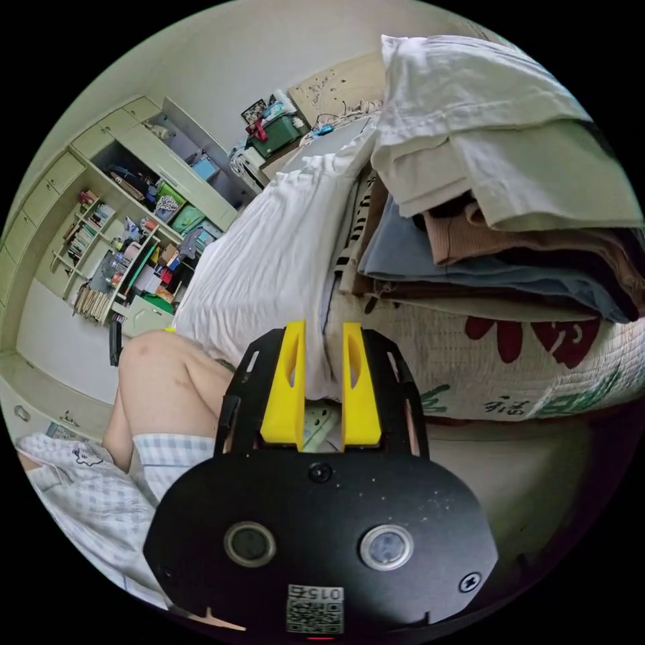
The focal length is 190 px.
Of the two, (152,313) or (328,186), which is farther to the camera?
(152,313)

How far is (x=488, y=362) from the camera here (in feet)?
0.601

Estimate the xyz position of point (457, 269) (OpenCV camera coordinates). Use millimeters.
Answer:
(139, -59, 157)

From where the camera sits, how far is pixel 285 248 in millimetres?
404

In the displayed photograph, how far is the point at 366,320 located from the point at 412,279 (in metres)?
0.092

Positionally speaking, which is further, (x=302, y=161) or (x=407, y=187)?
(x=302, y=161)

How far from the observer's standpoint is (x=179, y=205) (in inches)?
78.36

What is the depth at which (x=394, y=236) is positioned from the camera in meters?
0.214

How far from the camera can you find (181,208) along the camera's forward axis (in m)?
2.035

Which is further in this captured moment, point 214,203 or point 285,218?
point 214,203

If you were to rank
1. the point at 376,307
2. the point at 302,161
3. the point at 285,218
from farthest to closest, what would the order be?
1. the point at 302,161
2. the point at 285,218
3. the point at 376,307

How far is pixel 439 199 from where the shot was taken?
0.120 meters

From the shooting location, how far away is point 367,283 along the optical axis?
25.6 centimetres

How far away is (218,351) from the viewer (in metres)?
0.460

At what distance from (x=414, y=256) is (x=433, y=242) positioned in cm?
3.5

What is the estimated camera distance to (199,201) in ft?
7.250

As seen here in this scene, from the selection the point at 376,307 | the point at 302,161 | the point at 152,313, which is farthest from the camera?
the point at 152,313

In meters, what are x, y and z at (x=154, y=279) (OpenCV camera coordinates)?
(-2.411, -0.717, 2.106)

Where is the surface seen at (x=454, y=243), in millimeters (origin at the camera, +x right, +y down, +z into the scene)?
(124, -78, 140)

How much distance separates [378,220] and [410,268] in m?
0.153

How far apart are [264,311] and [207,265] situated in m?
0.510

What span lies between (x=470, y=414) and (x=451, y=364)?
0.620ft

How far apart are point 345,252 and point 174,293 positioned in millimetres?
3193
